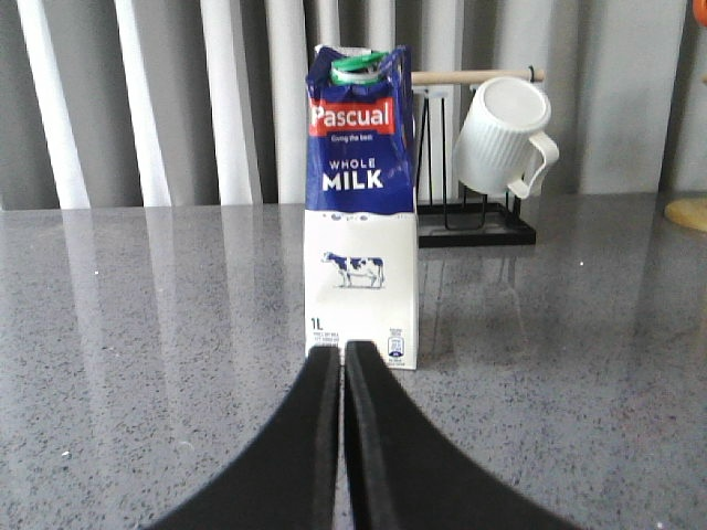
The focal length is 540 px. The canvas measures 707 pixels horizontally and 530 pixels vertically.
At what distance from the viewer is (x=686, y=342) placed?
0.39 metres

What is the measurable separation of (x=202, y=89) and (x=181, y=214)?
0.603ft

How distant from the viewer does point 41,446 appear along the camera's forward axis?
0.985 feet

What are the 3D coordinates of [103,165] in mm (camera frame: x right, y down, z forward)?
(-357, -107, 776)

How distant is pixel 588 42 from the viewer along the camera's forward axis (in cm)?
76.1

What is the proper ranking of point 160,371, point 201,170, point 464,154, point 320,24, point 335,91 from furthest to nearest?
point 201,170 → point 320,24 → point 464,154 → point 160,371 → point 335,91

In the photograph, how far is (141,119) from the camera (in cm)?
74.1

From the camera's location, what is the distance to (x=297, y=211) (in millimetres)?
748

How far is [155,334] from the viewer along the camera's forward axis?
0.42 metres

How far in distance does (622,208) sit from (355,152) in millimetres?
551

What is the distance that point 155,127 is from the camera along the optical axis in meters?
0.74

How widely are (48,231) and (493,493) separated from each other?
0.73 metres

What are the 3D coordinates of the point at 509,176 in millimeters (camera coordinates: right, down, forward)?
(166, -69, 578)

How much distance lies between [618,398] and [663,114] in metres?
0.58

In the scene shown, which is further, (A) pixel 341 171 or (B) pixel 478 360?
(B) pixel 478 360

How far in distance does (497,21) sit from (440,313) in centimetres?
48.2

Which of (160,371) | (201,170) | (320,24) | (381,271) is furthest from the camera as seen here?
(201,170)

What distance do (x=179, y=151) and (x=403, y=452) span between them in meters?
0.76

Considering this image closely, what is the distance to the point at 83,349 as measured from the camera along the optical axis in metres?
0.40

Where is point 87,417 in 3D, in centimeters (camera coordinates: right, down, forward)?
(-15.8, 10.5, 32.3)

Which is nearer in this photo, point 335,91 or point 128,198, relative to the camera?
point 335,91

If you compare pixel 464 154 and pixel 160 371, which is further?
pixel 464 154

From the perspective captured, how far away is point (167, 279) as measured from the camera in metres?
0.52
